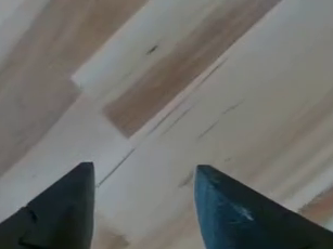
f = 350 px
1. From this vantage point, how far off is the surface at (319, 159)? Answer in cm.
19.3
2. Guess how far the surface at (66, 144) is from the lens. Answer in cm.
18.4
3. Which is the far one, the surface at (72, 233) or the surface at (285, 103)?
surface at (285, 103)
